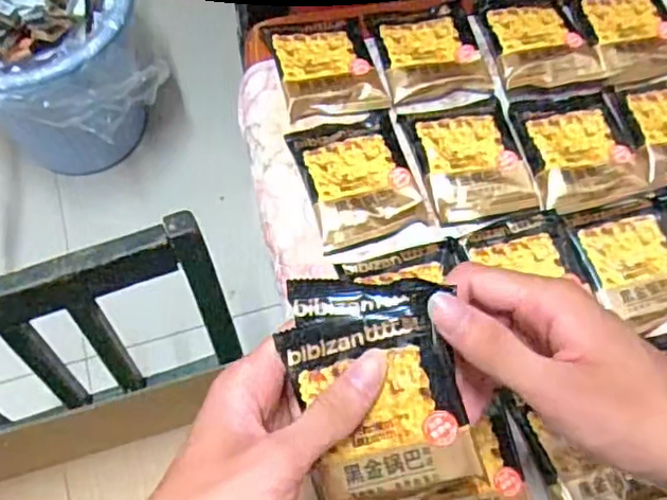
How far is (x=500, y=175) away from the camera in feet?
1.49

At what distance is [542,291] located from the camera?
29.5 centimetres

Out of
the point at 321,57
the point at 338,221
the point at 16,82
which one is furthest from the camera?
the point at 16,82

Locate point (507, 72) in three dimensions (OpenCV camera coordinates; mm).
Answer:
(129, -131, 488)

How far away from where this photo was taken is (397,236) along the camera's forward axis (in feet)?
1.44

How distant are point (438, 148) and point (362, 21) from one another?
0.413 ft

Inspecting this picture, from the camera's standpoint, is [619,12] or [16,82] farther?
[16,82]

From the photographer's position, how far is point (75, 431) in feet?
1.83

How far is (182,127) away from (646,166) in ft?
2.41

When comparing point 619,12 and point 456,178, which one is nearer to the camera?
point 456,178

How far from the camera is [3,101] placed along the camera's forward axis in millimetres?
711

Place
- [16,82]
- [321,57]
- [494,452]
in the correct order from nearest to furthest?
[494,452], [321,57], [16,82]

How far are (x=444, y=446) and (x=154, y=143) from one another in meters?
0.83

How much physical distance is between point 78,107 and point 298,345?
23.10 inches

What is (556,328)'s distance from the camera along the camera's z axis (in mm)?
288

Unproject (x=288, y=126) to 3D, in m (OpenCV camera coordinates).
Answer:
(-0.032, -0.088, 0.469)

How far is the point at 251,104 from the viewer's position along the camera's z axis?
0.48m

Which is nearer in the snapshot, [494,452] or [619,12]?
[494,452]

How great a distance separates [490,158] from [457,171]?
2.7cm

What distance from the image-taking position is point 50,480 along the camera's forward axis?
562 mm

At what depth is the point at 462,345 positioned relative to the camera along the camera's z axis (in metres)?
0.29

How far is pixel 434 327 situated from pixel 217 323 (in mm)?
244

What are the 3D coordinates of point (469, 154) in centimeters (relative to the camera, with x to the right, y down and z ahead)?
(9.5, -6.7, 45.9)
